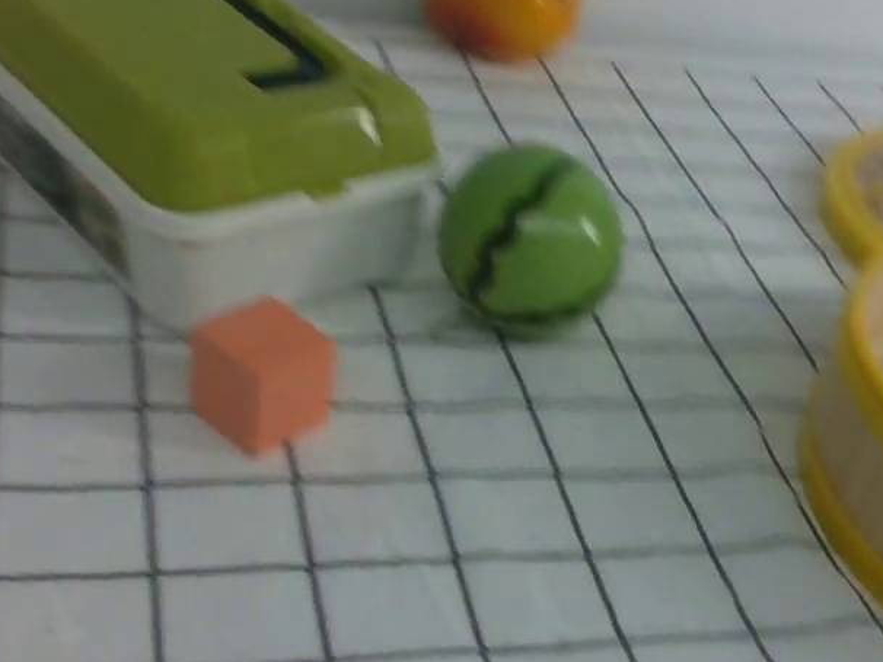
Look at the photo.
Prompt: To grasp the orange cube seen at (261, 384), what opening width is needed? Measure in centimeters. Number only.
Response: 5

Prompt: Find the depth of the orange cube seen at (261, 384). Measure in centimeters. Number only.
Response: 43

